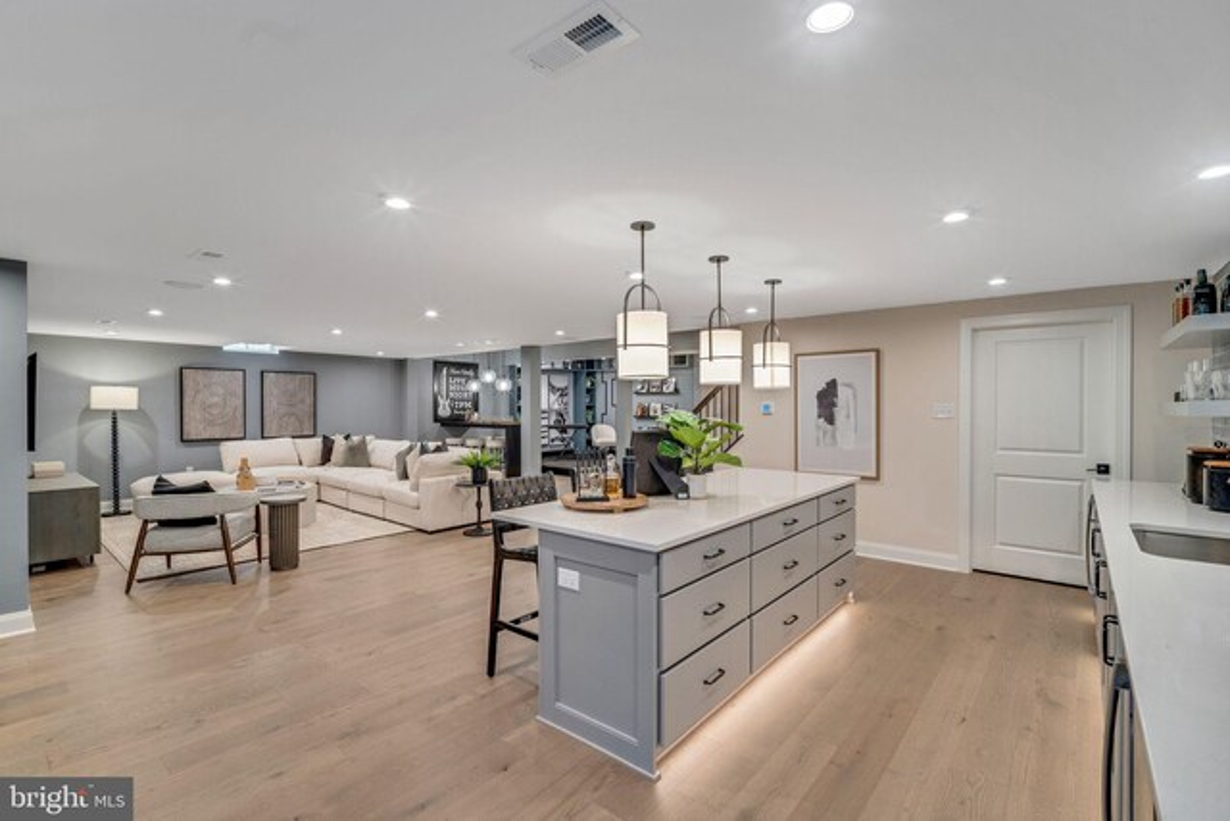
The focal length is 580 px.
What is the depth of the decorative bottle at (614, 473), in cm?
298.6
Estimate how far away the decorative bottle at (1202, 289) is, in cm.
291.2
